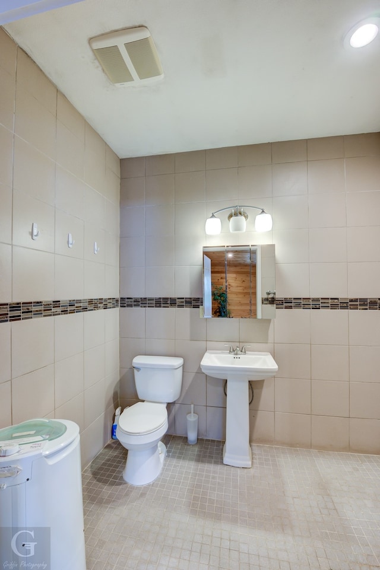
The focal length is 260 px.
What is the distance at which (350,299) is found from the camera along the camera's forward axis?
80.7 inches

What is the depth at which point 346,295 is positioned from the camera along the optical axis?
2055 mm

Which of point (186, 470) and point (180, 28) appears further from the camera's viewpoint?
point (186, 470)

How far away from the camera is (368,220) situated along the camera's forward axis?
203 cm

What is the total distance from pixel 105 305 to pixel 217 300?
94 centimetres

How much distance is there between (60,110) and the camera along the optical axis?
1.63 m

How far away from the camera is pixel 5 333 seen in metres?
1.24

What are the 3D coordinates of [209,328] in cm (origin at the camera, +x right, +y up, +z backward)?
(17, -38, -224)

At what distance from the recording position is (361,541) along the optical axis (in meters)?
1.33

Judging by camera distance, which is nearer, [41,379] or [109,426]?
[41,379]

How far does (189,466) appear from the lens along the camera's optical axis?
6.18ft

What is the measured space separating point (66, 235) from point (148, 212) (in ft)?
2.87

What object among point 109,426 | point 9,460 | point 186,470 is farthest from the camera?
point 109,426

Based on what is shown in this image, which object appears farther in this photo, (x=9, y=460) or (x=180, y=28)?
(x=180, y=28)

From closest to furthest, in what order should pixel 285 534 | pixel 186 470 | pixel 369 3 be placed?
1. pixel 369 3
2. pixel 285 534
3. pixel 186 470

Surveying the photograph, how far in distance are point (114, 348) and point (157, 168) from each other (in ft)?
5.51

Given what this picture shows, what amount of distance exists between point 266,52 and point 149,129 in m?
0.96

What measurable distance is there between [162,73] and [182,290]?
1.50m

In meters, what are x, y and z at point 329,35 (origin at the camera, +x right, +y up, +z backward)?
(0.68, 1.23, -1.27)

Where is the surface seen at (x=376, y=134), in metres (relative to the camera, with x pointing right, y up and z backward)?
(1.47, 1.19, -2.04)

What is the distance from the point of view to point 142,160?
7.88 ft

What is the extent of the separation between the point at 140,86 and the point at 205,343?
1.89 m

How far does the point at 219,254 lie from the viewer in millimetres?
2195
